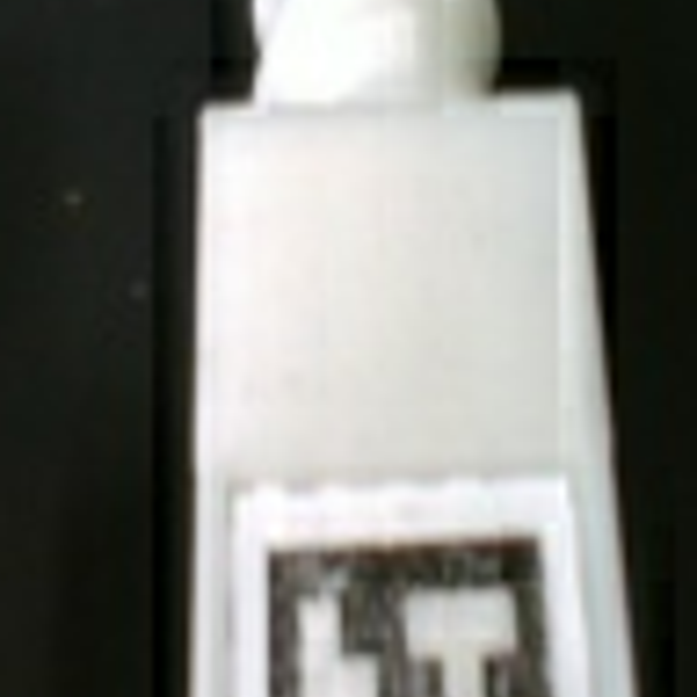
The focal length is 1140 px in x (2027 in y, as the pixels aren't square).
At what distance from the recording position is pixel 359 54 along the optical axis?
9.0 cm

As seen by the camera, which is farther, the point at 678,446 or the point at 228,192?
the point at 678,446

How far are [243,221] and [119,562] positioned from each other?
0.04 m

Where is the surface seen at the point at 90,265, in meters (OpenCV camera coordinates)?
(-0.028, -0.005, 0.122)

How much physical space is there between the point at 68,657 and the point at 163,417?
0.02 meters

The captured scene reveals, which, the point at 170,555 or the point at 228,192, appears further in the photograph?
the point at 170,555

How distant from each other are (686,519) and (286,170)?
51 mm

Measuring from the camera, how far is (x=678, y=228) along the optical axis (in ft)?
0.41

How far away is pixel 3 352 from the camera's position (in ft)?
0.39

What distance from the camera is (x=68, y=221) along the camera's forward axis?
0.407ft

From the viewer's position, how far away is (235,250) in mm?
84

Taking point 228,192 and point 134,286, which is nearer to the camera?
point 228,192

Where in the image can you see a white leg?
(402, 555)

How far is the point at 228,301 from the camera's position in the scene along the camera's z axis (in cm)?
8.3

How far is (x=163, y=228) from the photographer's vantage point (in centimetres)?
12.4

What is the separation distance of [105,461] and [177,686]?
1.6cm

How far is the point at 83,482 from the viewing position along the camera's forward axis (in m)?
0.12

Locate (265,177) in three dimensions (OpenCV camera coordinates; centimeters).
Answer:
(-0.6, -0.7, 8.5)
